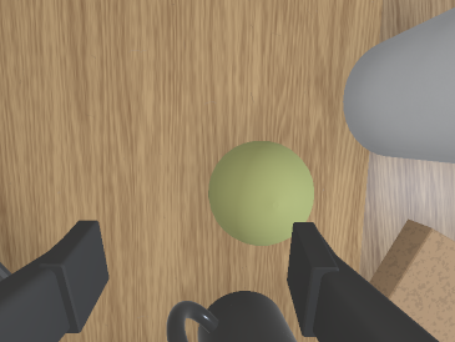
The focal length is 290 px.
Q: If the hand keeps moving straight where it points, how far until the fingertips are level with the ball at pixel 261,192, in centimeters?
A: 4 centimeters
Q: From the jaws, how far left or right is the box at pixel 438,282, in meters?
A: right by 0.16 meters
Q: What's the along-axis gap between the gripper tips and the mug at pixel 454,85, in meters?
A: 0.04 meters
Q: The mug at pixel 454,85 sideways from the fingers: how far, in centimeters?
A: right by 10 centimeters
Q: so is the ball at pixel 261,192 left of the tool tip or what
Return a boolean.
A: false
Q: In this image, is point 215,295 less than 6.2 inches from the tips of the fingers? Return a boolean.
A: true
